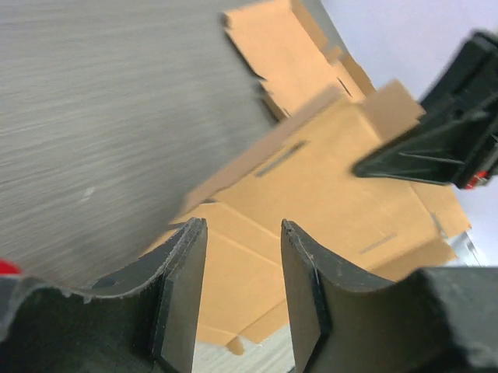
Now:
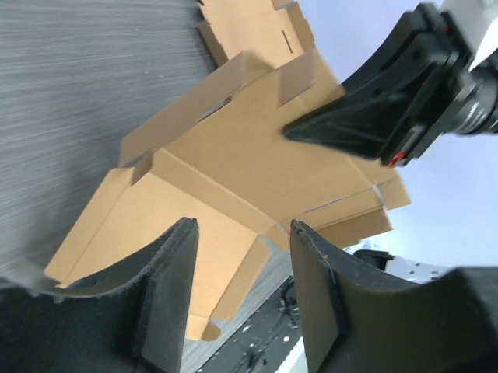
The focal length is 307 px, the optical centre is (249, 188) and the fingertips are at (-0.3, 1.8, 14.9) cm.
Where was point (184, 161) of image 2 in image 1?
[249, 217]
